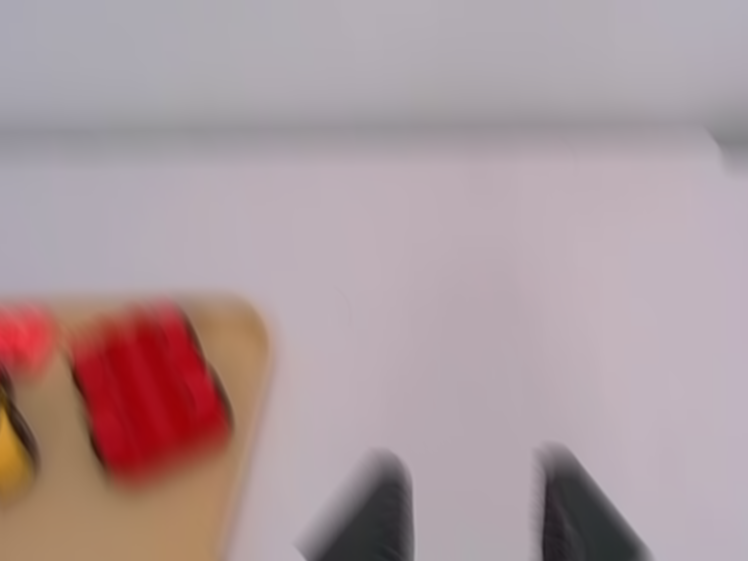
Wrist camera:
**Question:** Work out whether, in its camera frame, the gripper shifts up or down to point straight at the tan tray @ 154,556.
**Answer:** down

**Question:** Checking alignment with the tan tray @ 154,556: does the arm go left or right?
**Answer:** left

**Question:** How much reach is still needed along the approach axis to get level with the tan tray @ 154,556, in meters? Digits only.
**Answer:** 0.133

